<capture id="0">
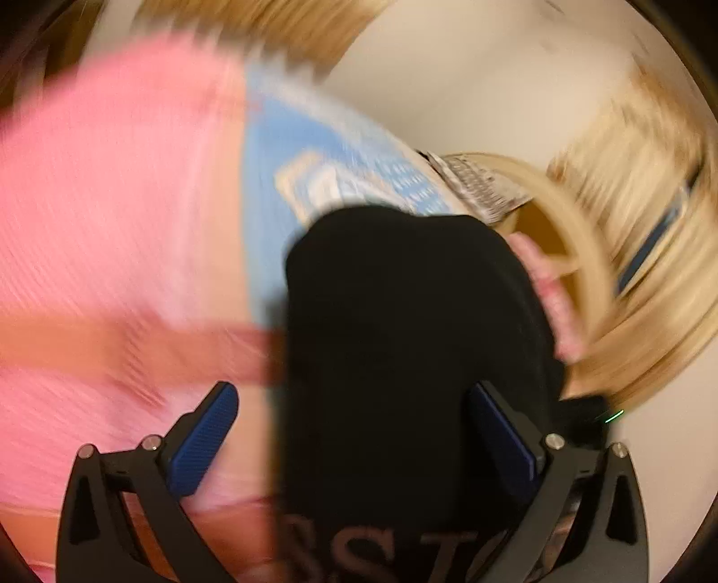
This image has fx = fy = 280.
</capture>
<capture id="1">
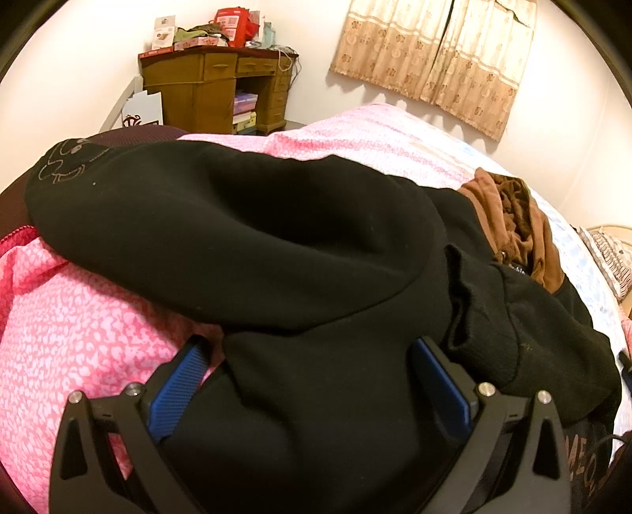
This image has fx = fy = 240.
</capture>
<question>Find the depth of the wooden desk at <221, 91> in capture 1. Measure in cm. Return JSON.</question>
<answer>{"value_cm": 98.4}</answer>
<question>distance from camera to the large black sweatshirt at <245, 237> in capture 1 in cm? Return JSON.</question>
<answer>{"value_cm": 8.3}</answer>
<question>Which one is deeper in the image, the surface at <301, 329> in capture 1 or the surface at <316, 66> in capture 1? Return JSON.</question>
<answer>{"value": "surface at <316, 66> in capture 1"}</answer>
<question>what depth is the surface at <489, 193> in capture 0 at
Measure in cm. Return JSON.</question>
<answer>{"value_cm": 126.1}</answer>
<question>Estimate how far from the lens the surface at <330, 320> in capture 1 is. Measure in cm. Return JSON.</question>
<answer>{"value_cm": 9.2}</answer>
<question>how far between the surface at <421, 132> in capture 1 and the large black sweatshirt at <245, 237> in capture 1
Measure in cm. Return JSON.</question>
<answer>{"value_cm": 75.4}</answer>
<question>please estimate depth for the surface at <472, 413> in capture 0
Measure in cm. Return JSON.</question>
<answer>{"value_cm": 10.4}</answer>
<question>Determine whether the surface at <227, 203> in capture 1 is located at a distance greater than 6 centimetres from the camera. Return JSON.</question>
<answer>{"value": true}</answer>
